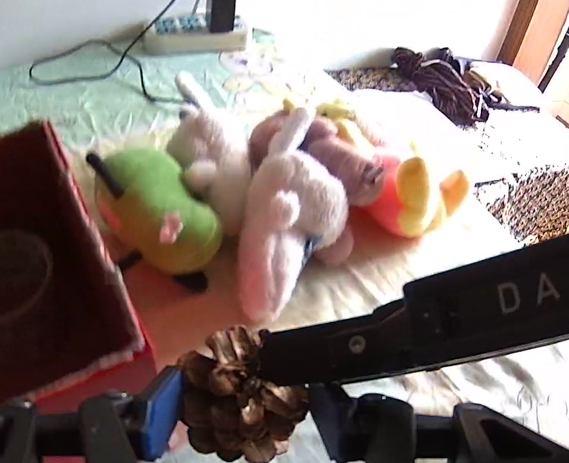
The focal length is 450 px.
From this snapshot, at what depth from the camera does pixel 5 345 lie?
0.248 m

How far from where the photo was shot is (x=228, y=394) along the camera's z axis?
12.8 cm

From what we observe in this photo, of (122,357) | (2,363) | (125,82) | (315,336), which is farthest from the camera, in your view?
(125,82)

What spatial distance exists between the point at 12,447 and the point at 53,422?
1.8cm

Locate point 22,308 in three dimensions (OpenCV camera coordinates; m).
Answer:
(-0.164, 0.046, 0.242)

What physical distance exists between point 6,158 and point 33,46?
454mm

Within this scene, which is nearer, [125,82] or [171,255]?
[171,255]

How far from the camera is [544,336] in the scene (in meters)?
0.070

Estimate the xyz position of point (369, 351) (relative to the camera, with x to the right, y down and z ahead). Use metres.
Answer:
(0.022, 0.030, 0.108)

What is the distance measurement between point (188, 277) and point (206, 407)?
0.208 meters

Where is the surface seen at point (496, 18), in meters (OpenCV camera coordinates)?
(0.658, -0.666, 1.152)

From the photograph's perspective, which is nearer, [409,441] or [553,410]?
[409,441]

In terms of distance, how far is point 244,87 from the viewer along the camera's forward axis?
586mm

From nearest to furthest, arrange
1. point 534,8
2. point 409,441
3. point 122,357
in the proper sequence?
point 409,441, point 122,357, point 534,8

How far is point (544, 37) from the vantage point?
1.271 metres

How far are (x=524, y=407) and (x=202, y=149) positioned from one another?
0.334 m

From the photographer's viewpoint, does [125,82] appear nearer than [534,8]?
Yes

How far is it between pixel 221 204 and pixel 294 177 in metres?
0.067

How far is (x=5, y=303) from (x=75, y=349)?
0.076 meters

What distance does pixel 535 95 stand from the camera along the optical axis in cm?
111.4

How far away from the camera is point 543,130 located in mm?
1007

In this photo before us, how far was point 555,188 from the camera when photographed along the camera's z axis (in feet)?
3.090

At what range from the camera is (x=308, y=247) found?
12.34 inches
